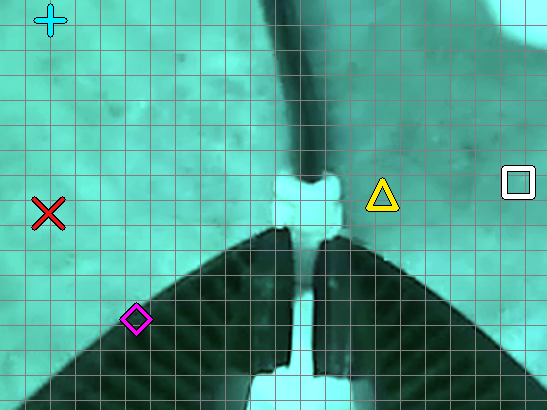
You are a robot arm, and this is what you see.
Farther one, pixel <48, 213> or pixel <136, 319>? Pixel <48, 213>
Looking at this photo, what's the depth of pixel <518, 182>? 12.1 centimetres
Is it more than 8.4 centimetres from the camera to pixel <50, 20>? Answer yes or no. Yes
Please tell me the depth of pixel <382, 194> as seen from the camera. 12.5 centimetres
